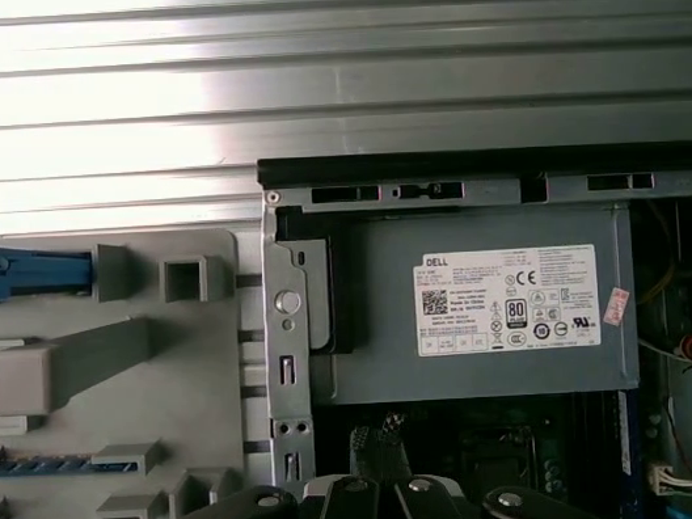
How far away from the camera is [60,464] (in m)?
0.352

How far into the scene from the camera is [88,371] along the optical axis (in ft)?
0.894

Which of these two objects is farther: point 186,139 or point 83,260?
point 186,139

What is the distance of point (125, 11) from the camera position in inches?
14.68

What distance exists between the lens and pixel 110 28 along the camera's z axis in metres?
0.373

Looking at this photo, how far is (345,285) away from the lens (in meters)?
0.211

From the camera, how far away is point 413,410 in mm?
348

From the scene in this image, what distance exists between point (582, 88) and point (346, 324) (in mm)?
283

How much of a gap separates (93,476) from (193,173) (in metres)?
0.225

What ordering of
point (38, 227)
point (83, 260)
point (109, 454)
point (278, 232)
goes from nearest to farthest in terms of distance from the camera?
1. point (278, 232)
2. point (83, 260)
3. point (109, 454)
4. point (38, 227)

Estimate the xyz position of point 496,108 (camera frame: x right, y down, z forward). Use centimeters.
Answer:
(10.9, -11.0, 37.4)

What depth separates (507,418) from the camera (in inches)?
14.03

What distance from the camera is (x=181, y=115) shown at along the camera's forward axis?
0.373 meters

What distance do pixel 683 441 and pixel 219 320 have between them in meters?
0.336

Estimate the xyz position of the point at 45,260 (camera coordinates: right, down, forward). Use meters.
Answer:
(-0.164, 0.000, 0.280)

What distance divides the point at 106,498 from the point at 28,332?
12.9cm

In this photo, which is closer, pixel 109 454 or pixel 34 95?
pixel 109 454

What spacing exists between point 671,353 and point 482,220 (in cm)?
22.8

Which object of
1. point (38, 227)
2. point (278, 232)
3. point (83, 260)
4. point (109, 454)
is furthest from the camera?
point (38, 227)

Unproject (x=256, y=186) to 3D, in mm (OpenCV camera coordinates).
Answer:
(-65, -53, 373)

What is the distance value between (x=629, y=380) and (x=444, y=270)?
0.091 meters

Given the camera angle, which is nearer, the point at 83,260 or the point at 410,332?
the point at 410,332

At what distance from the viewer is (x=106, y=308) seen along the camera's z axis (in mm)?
366
